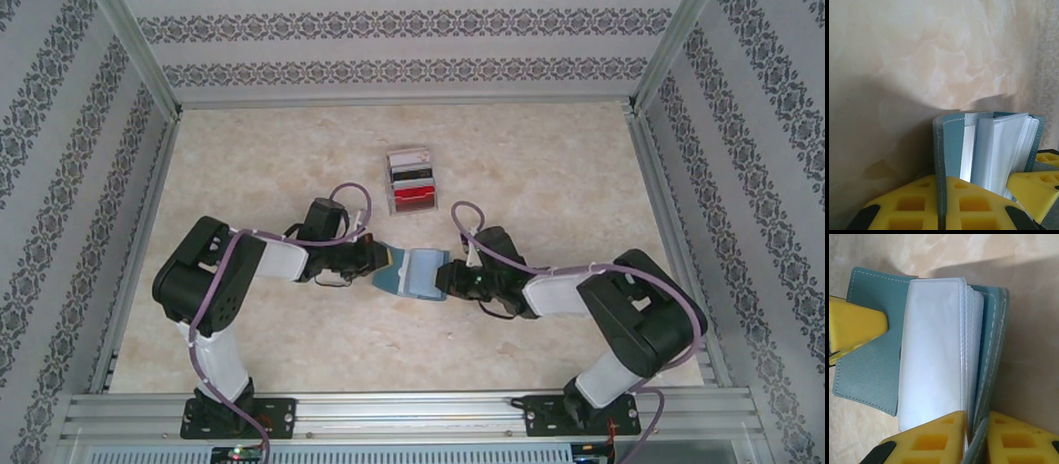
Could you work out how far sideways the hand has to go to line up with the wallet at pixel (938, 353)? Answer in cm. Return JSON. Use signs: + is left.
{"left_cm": 1.8}
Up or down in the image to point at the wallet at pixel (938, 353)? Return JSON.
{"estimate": "up"}
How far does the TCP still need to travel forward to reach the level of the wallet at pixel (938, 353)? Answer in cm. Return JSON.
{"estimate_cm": 2.0}
